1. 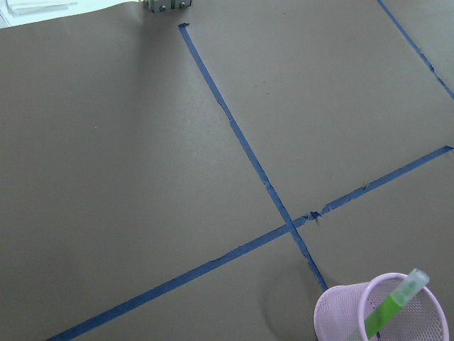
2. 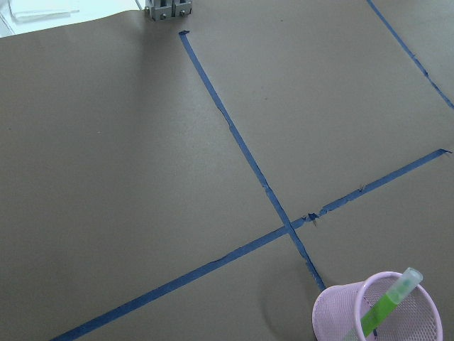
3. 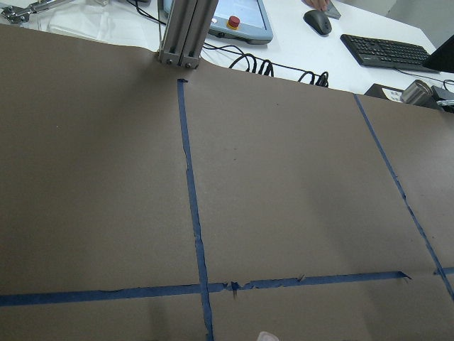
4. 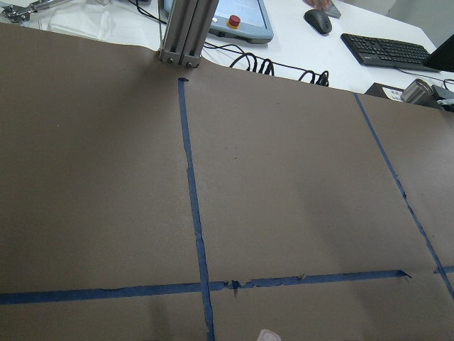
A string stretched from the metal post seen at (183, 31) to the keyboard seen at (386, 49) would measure 0.906 meters.
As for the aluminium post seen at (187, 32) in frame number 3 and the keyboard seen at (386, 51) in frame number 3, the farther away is the keyboard.
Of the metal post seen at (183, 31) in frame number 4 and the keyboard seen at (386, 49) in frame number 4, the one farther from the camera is the keyboard.
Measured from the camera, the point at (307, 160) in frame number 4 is 0.550 meters away.
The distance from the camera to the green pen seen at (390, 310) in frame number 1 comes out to 0.308 meters.
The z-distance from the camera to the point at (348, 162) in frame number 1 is 0.468 meters.
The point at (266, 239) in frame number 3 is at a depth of 0.437 meters.
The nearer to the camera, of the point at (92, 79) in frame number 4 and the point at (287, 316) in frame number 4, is the point at (287, 316) in frame number 4.
